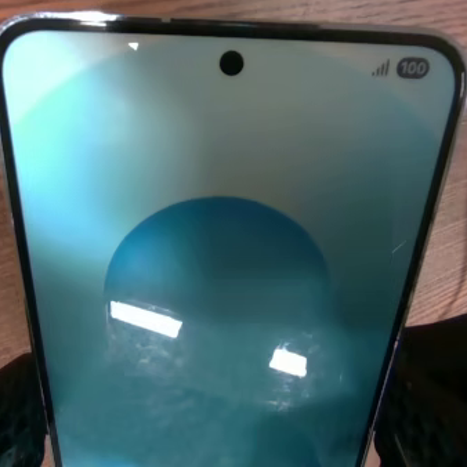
<question>Determine the displacement, expressed in the gripper frame, that brings the fingertips to the phone at (x=223, y=148).
(a) 0.2 centimetres to the right, 5.2 centimetres up, 0.4 centimetres back
(b) 0.2 centimetres to the right, 5.2 centimetres down, 0.4 centimetres back</question>
<answer>(a) 0.2 centimetres to the right, 5.2 centimetres up, 0.4 centimetres back</answer>
